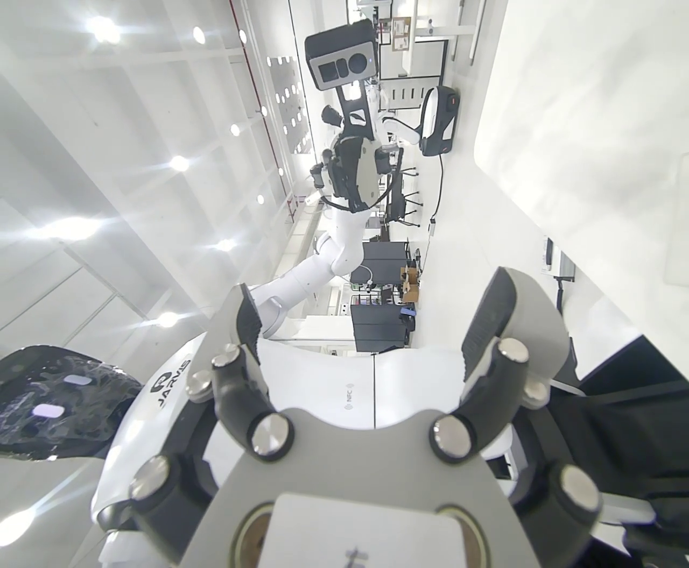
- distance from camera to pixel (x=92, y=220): 3522 millimetres
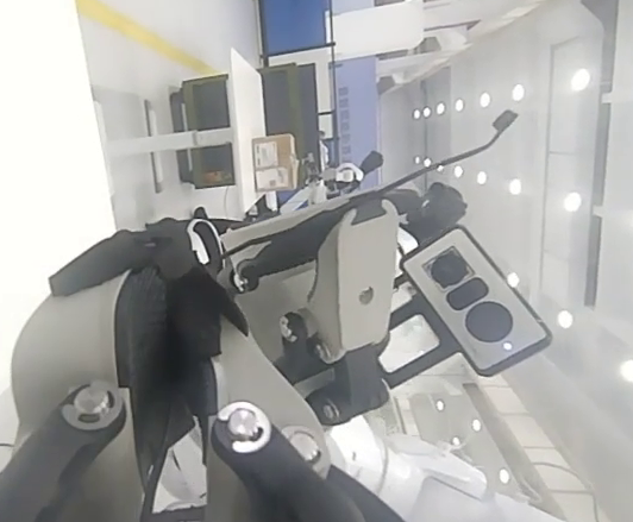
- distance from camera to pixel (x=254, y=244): 182 millimetres
